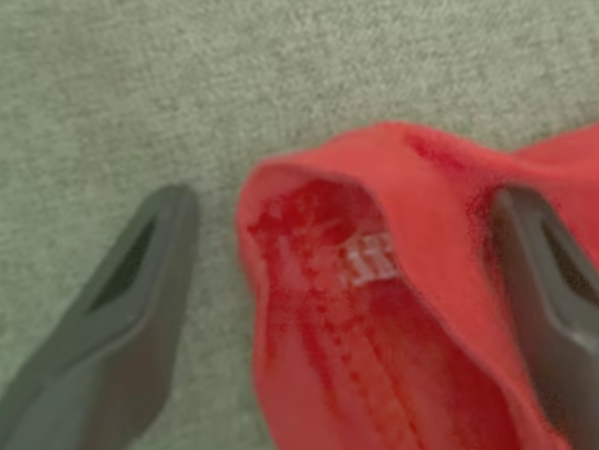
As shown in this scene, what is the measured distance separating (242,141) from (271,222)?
0.012 m

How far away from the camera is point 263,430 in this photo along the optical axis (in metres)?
0.098

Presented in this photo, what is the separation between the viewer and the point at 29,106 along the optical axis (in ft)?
0.322

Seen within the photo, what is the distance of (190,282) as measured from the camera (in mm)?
96

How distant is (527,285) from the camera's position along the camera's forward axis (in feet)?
0.288

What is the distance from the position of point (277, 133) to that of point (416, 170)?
0.065 ft

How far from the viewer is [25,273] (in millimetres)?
96

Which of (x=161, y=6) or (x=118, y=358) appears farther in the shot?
(x=161, y=6)

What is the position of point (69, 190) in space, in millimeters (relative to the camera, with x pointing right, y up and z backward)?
(-30, 5, -98)

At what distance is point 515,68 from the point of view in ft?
0.357

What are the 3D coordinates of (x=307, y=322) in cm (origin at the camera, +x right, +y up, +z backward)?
(0.1, -1.2, -9.7)

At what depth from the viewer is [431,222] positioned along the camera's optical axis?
0.095m

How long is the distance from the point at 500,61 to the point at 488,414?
50mm

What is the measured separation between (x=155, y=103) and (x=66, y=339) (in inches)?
1.40

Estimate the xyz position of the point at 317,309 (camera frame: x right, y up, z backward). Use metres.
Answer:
(0.002, -0.011, -0.097)

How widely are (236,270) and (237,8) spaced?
37mm

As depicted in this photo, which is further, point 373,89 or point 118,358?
point 373,89

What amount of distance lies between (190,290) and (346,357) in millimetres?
22

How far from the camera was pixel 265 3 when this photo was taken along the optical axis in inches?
4.12

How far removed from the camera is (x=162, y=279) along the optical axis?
3.46 inches
